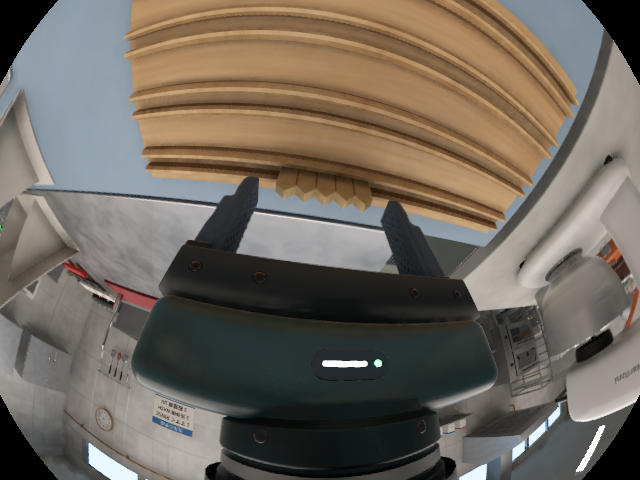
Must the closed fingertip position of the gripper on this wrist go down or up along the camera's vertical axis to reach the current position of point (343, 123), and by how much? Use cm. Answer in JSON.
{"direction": "up", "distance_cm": 4.8}

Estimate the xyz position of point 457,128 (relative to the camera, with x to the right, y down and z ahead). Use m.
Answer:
(0.107, -0.087, 0.126)

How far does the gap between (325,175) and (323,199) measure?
0.087 ft

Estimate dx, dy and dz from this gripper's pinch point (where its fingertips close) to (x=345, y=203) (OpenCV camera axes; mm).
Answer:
(15, 4, -5)

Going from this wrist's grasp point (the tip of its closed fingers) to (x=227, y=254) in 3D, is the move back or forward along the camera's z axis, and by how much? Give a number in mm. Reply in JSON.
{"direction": "back", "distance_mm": 86}

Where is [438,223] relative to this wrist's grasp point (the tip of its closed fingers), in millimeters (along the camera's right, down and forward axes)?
(131, 10, 66)

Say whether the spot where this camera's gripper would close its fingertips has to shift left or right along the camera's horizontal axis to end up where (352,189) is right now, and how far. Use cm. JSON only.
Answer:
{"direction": "right", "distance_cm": 2.1}

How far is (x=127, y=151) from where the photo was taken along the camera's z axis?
0.146m

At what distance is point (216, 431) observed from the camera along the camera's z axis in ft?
4.443

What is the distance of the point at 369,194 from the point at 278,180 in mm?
67

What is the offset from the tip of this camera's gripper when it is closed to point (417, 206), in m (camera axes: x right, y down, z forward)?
(0.085, -0.001, 0.027)

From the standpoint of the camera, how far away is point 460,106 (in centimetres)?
11.3

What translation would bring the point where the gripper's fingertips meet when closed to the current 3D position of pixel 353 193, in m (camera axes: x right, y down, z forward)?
(0.021, -0.005, 0.000)

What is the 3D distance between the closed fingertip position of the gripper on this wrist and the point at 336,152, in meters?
0.040

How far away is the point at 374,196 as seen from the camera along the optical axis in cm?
17.1

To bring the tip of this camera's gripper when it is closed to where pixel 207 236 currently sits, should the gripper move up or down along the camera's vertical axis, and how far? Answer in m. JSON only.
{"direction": "down", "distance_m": 0.027}

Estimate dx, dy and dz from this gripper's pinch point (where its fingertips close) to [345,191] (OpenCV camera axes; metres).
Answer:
(0.016, -0.006, -0.001)

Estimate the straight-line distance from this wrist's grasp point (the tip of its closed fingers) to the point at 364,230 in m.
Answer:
0.094

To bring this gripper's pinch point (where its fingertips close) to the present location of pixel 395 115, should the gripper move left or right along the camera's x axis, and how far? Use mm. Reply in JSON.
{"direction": "right", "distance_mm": 47}

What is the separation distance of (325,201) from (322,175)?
0.027 m
